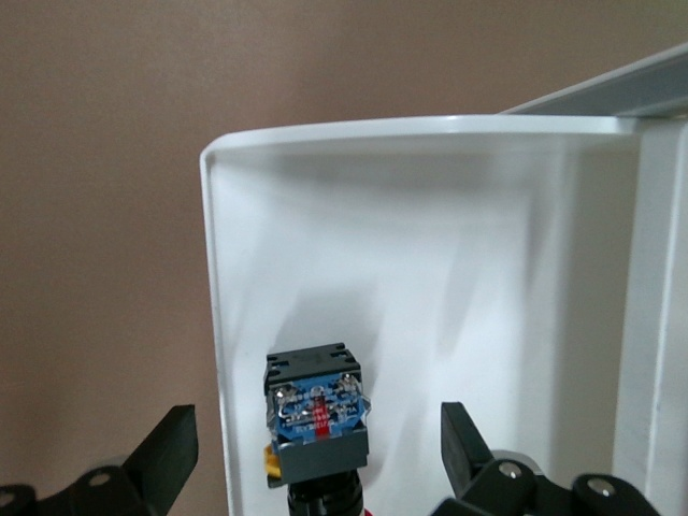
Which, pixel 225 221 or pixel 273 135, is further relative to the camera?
pixel 225 221

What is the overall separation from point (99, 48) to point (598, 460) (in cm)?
35.3

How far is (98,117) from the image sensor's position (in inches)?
10.58

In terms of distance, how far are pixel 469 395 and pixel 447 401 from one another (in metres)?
0.010

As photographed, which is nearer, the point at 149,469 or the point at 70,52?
the point at 149,469

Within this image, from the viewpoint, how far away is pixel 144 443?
0.121 meters

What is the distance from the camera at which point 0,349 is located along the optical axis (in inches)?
10.90

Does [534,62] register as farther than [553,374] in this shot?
Yes

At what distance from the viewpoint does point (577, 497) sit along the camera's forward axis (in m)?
0.095

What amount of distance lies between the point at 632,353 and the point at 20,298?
13.37 inches

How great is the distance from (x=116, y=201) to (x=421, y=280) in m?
0.220

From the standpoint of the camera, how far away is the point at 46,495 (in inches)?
11.71

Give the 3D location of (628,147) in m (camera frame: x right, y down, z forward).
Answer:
(0.091, -0.036, 0.133)

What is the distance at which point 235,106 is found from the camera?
28.6cm

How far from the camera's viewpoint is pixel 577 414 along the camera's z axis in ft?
0.582

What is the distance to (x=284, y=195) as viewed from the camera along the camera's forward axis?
15.2 cm

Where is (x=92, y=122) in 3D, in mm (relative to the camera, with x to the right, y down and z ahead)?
(-165, -90, 268)
